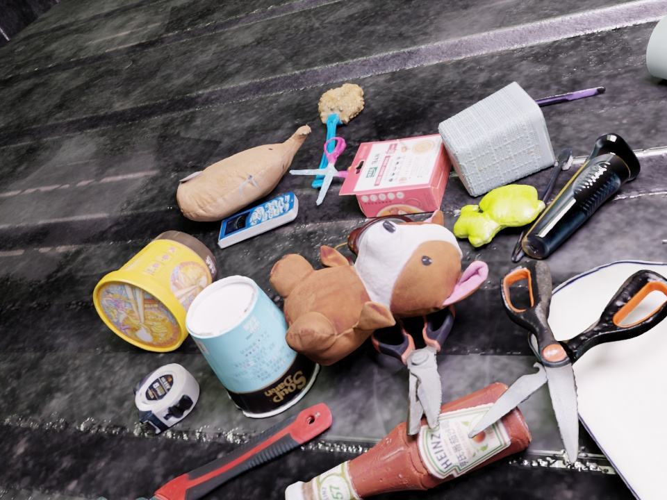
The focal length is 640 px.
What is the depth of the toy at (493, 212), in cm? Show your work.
Edges: (453, 233), (537, 193)
True size across the line of sight ≈ 10.7 cm
Size in the image = √((537 − 453)² + (233 − 193)²) = 93 px
Depth = focal length × true size ÷ size in the image = 640 × 10.7 ÷ 93 = 73.6 cm
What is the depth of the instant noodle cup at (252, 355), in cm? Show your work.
Edges: (209, 284), (293, 405)
True size across the line of sight ≈ 15.1 cm
Size in the image = √((293 − 209)² + (405 − 284)²) = 147 px
Depth = focal length × true size ÷ size in the image = 640 × 15.1 ÷ 147 = 65.7 cm
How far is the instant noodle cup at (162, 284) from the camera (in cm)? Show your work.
Edges: (181, 232), (125, 341)
True size across the line of sight ≈ 15.2 cm
Size in the image = √((181 − 125)² + (341 − 232)²) = 123 px
Depth = focal length × true size ÷ size in the image = 640 × 15.2 ÷ 123 = 79.1 cm
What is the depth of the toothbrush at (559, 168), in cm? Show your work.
Edges: (570, 148), (515, 263)
True size across the line of sight ≈ 14.6 cm
Size in the image = √((570 − 515)² + (263 − 148)²) = 127 px
Depth = focal length × true size ÷ size in the image = 640 × 14.6 ÷ 127 = 73.6 cm
